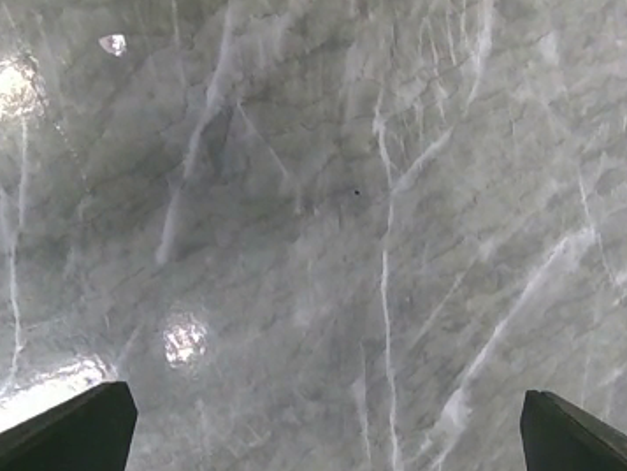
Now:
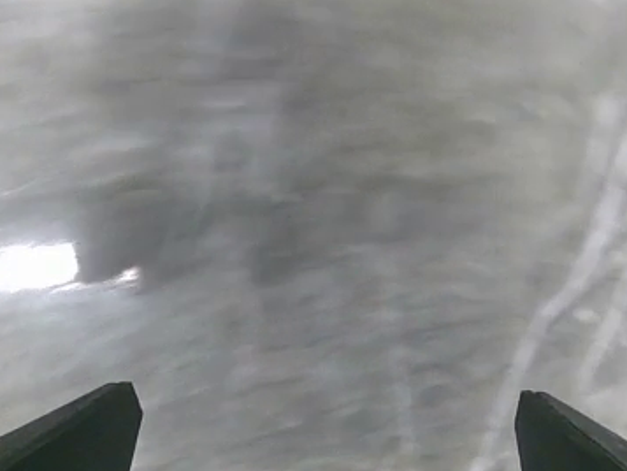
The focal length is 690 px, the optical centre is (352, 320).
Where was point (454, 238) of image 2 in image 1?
out of view
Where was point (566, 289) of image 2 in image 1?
out of view
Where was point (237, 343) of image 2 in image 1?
out of view
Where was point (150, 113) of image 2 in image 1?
out of view
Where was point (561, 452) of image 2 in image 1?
on the gripper
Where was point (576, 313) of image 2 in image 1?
out of view
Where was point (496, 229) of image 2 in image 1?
out of view
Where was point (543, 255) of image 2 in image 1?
out of view
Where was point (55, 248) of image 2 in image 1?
out of view
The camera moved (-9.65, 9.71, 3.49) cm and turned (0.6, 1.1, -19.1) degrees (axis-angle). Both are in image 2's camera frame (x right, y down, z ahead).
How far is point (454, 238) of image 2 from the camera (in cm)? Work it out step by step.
Match in image 1: out of view, so can't triangulate
Depth ≈ 23.1 cm
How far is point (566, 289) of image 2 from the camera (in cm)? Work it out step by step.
Match in image 1: out of view, so can't triangulate
Depth ≈ 25.0 cm
